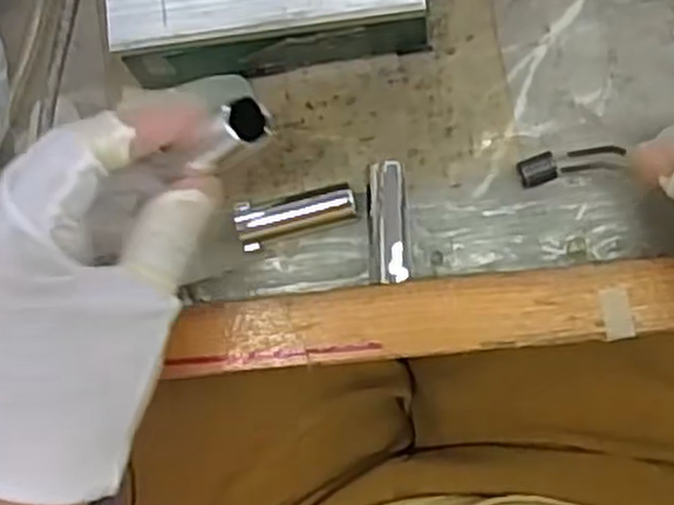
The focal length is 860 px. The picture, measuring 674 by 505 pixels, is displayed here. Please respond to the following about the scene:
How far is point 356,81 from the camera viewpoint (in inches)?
14.38

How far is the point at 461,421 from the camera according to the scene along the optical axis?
1.457 ft

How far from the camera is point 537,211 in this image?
14.05 inches

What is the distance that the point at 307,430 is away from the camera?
0.430 metres

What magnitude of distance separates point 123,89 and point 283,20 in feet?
0.289

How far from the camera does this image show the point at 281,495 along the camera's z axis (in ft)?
1.392

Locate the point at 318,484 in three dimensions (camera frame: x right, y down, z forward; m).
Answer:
(-0.010, 0.113, 0.428)

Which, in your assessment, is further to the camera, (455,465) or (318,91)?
(455,465)

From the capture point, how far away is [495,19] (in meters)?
0.363

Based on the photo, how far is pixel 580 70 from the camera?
35.9cm

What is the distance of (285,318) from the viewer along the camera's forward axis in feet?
1.108

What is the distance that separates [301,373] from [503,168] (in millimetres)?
146

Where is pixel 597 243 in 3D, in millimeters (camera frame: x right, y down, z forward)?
(103, -4, 352)

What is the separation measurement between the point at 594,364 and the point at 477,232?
0.119 meters

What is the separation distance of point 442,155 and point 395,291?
0.063 m

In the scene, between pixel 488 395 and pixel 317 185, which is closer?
pixel 317 185

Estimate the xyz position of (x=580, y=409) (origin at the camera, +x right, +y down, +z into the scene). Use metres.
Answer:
(0.115, 0.074, 0.424)

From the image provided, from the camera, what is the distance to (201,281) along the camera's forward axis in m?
0.361

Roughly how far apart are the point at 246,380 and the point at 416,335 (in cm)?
11.7

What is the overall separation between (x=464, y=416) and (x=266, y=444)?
3.99 inches
